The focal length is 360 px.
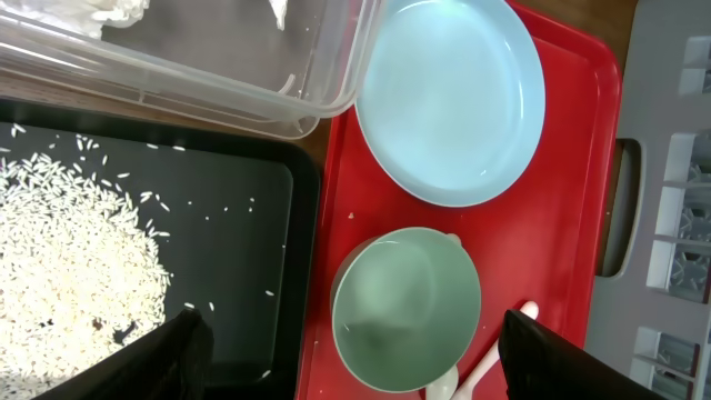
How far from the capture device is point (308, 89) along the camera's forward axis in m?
0.27

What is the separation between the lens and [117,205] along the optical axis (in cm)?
23.0

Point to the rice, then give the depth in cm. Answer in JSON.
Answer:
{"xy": [67, 267], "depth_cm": 22.0}

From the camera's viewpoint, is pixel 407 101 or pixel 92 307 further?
pixel 407 101

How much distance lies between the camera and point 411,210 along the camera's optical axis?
305 millimetres

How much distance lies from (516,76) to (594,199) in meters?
0.16

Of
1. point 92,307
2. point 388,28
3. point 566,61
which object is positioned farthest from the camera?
point 566,61

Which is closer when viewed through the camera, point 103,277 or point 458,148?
point 103,277

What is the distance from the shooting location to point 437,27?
30.1 cm

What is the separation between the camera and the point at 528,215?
349 mm

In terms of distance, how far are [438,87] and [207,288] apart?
9.48 inches

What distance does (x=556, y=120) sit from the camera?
1.166 ft

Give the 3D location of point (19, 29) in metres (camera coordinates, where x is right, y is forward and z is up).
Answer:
(-0.119, 0.126, 0.061)

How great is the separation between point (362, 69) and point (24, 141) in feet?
0.68

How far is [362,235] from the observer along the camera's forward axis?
0.954 ft

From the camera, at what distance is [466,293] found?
0.936ft

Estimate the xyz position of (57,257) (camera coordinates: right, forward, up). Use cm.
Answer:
(-18.3, 21.8, -3.4)

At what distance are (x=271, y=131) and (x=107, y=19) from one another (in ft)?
0.36
